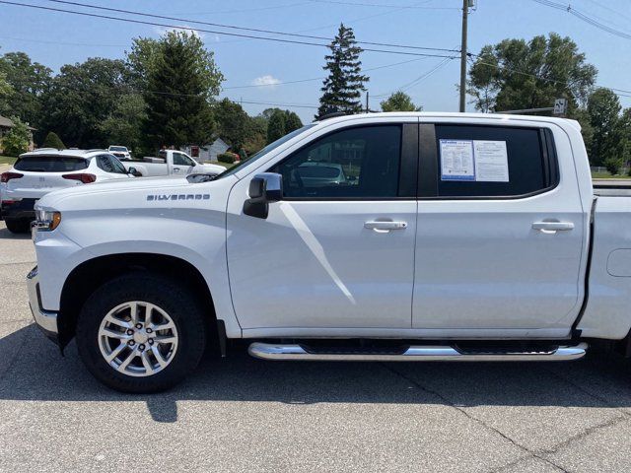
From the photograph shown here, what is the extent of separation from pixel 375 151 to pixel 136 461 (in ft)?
7.96

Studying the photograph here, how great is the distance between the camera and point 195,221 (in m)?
3.42

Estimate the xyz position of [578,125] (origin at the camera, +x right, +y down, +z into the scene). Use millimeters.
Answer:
(1810, -764, 3541)

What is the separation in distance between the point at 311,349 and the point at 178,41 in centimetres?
5370

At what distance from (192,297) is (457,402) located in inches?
78.5

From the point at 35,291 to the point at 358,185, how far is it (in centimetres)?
234

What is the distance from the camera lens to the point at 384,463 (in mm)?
2854

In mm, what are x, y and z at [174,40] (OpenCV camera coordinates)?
(-15170, -20984, 55125)

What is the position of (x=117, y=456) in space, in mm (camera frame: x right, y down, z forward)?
(-1102, 1228, 2865)

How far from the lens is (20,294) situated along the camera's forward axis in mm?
5922

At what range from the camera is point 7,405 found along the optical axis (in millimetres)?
3406

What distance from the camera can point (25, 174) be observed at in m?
9.66

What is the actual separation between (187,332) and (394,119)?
2.06m

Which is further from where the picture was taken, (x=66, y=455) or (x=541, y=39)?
(x=541, y=39)

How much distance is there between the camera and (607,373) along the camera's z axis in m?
4.14

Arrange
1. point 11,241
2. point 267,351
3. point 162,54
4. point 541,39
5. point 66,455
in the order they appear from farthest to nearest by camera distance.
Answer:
point 541,39, point 162,54, point 11,241, point 267,351, point 66,455

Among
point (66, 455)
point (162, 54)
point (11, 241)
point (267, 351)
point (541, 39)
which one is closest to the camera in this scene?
point (66, 455)

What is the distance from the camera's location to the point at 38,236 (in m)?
3.49

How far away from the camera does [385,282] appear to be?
3443 mm

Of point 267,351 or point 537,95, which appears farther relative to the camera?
point 537,95

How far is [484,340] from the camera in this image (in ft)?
11.9

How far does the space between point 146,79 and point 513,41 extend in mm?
48141

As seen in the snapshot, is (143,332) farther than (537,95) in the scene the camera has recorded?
No
